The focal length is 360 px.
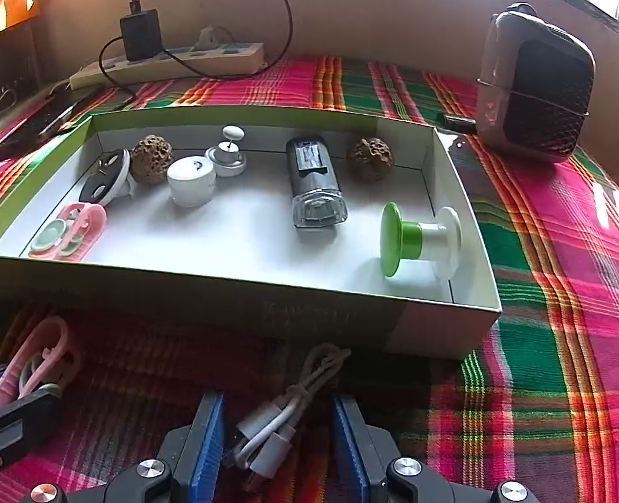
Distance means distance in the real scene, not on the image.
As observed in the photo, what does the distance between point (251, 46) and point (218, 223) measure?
32.6 centimetres

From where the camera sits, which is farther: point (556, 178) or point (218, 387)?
point (556, 178)

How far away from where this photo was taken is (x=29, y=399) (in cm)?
9.0

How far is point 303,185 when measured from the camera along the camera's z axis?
182 millimetres

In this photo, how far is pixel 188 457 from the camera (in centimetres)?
7.3

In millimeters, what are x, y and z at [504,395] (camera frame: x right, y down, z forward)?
(83, 56, 127)

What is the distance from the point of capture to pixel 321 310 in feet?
0.397

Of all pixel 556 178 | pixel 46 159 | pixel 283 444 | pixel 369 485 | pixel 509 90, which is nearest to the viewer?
pixel 369 485

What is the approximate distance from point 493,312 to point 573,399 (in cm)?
7.6

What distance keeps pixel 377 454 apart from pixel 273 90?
0.336m

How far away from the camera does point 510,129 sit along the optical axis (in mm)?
262

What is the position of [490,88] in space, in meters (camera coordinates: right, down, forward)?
(0.152, -0.142, 0.256)

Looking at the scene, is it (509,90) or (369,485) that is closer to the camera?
(369,485)

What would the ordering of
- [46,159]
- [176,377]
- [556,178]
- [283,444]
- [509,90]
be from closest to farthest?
[283,444]
[176,377]
[46,159]
[509,90]
[556,178]

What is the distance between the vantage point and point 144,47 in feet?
1.236

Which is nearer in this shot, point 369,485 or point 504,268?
point 369,485

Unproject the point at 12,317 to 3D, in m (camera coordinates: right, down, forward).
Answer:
(-0.150, 0.028, 0.136)

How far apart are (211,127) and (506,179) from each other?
22.3cm

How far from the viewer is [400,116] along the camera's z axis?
0.317 meters

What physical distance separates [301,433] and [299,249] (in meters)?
0.089

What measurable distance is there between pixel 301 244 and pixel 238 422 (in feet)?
0.302

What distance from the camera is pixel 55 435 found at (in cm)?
10.1

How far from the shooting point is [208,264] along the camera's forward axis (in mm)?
166
